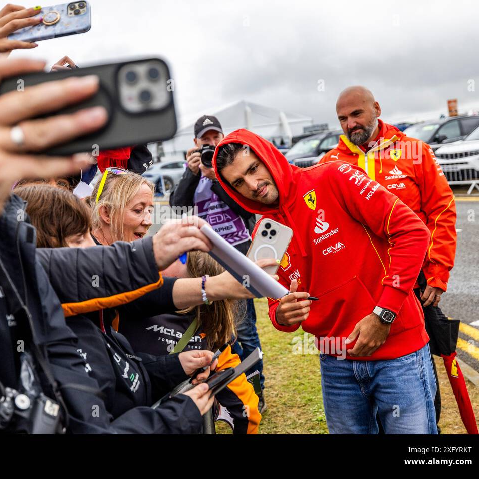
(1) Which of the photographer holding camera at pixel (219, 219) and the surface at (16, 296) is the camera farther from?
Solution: The photographer holding camera at pixel (219, 219)
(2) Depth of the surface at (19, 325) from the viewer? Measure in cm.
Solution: 164.4 centimeters
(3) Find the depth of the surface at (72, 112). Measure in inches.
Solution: 45.7 inches
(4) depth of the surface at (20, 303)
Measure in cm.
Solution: 162.2 centimeters
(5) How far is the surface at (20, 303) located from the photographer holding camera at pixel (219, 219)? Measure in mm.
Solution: 3169 millimeters
